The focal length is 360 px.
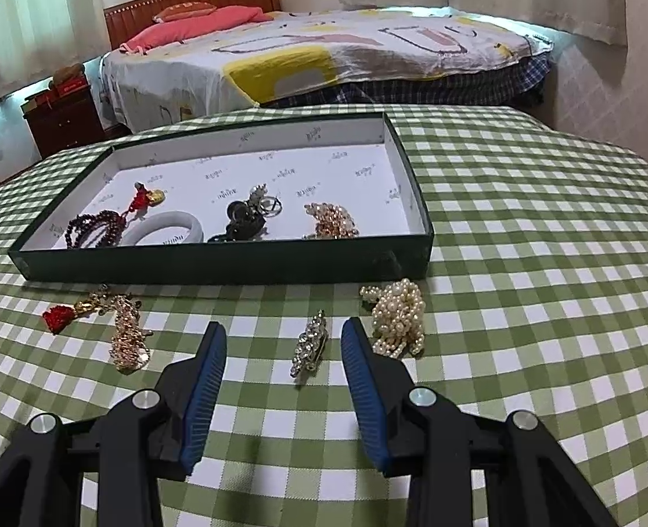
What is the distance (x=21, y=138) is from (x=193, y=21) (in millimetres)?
1462

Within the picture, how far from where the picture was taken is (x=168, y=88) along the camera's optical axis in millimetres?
731

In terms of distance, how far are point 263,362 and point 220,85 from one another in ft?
1.674

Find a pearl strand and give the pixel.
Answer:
(399, 316)

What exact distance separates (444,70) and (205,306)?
2.920 ft

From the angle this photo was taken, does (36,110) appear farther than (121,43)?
No

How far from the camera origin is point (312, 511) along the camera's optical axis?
4.76 inches

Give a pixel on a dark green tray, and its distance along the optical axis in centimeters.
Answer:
(236, 267), 21.2 centimeters

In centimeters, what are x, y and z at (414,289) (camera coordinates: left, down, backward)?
(-4.8, 1.4, -18.4)

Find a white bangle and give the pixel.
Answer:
(169,228)

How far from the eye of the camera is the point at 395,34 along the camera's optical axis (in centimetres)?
84.2

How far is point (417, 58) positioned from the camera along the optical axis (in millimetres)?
744

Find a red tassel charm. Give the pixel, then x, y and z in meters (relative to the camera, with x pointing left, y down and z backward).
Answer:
(60, 316), at (0.182, 0.041, -0.197)

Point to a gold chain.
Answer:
(129, 339)

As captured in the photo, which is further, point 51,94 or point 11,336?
point 51,94

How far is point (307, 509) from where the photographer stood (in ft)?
0.399

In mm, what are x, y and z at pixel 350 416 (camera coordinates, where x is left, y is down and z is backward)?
(-14, 71, -155)

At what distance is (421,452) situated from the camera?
0.068 meters

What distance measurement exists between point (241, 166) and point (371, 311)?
225 millimetres

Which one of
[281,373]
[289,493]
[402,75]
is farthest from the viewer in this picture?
[402,75]

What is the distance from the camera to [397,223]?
0.849ft

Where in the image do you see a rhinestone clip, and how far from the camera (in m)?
(310,348), 0.178 m

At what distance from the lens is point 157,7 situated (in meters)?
1.834
